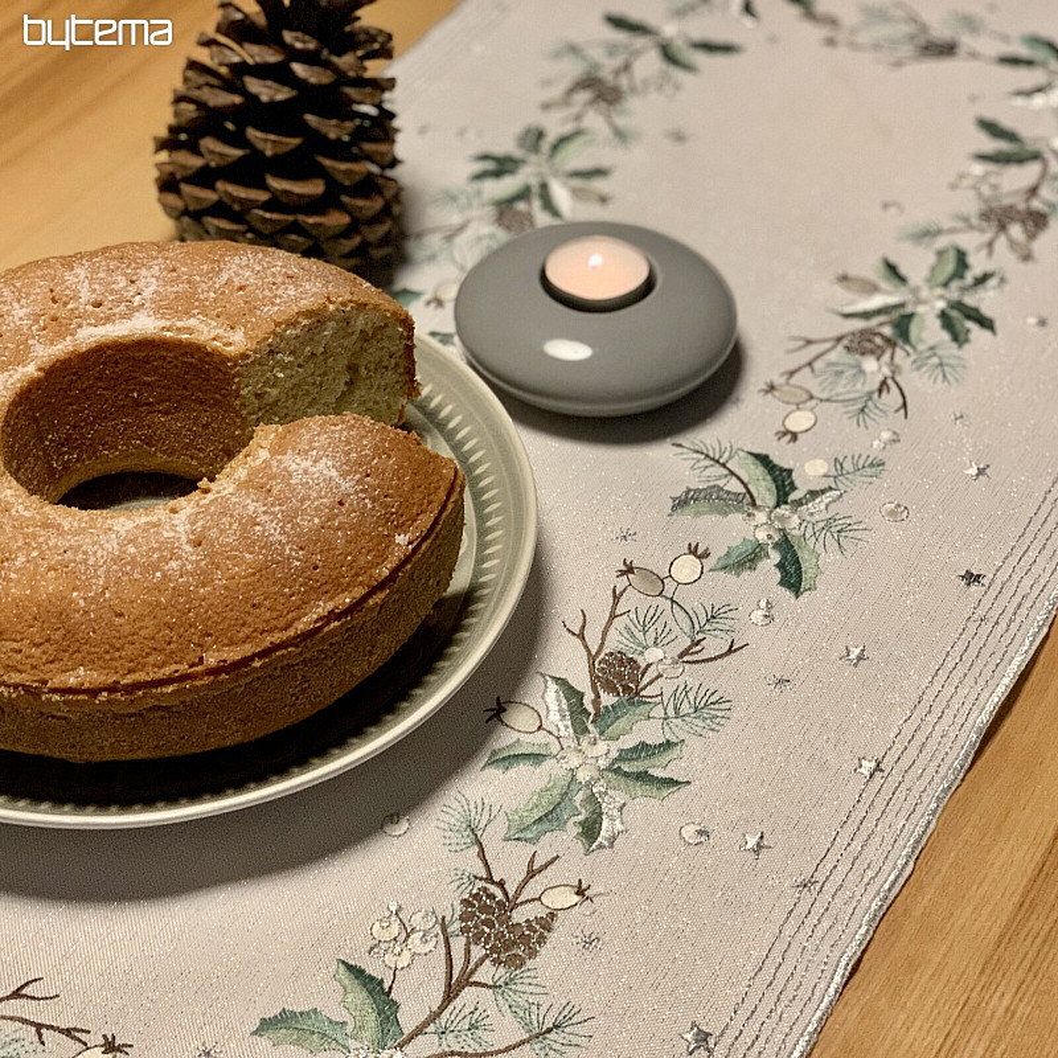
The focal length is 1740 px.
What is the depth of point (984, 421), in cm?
65.7
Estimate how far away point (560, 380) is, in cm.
63.5
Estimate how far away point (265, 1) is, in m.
0.65
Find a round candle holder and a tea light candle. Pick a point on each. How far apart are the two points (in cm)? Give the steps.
Round candle holder: at (598, 329), depth ≈ 64.1 cm
Tea light candle: at (597, 274), depth ≈ 65.3 cm
Difference in the image plane ≈ 2.2 cm
Depth difference = 65.3 - 64.1 = 1.2 cm
Straight-line distance = sqrt(difference in the image plane^2 + depth difference^2) = sqrt(2.2^2 + 1.2^2) = 2.5 cm
